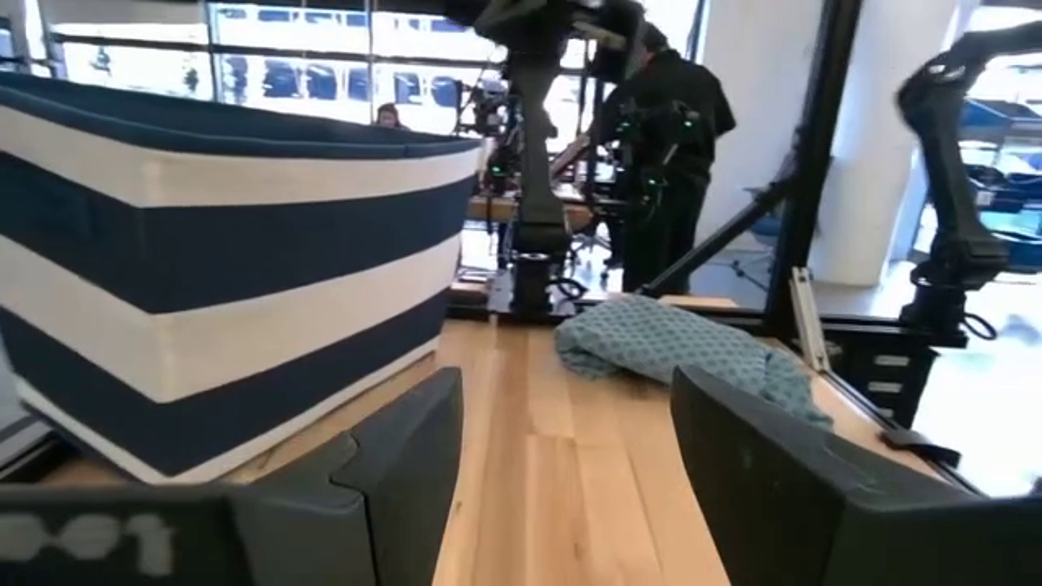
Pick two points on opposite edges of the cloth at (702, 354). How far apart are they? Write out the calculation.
Real span ≈ 28.5 cm
Edge pixels: (562, 325), (809, 377)
Span in the image = √((809 − 562)² + (377 − 325)²) = 252 px
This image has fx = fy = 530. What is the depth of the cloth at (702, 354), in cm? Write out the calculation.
Distance = focal length × real span ÷ span in the image = 530 × 28.5 ÷ 252 = 59.9 cm
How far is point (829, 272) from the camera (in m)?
4.131
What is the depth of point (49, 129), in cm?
29.7
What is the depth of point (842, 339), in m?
0.805
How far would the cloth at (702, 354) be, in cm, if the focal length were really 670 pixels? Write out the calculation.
Distance = focal length × real span ÷ span in the image = 670 × 28.5 ÷ 252 = 75.8 cm
